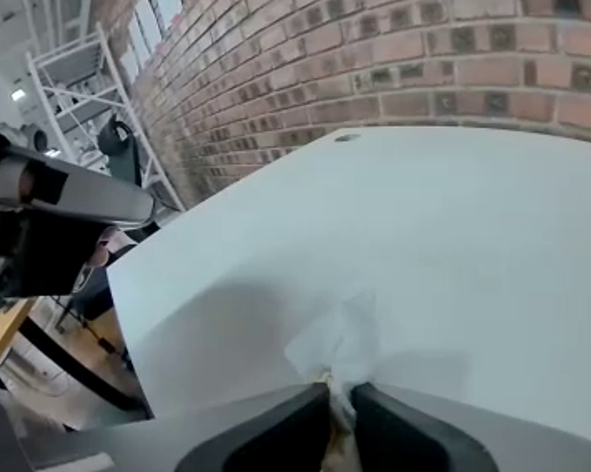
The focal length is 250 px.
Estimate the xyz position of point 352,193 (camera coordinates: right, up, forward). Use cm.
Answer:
(6.6, 5.1, 29.3)

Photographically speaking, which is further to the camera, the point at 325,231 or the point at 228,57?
the point at 228,57

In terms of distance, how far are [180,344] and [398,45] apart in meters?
0.602

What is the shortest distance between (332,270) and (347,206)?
9.9 cm

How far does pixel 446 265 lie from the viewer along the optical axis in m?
0.157

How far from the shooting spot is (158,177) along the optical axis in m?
2.209

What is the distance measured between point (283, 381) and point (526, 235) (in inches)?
8.28

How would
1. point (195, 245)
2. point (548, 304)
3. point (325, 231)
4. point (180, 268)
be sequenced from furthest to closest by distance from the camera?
point (195, 245), point (180, 268), point (325, 231), point (548, 304)

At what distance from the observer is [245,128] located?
966 mm

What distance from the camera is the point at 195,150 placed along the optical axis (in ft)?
4.717

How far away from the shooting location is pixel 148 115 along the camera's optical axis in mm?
1744

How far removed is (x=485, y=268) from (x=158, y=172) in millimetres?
2542

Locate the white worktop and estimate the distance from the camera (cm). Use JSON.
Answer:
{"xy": [556, 275], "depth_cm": 11.2}

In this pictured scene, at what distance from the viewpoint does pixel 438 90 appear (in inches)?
16.40

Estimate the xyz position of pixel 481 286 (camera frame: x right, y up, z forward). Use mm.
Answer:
(119, -31, 131)

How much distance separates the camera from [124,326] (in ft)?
0.722

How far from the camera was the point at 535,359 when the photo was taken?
8.3 cm

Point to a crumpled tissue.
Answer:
(340, 334)
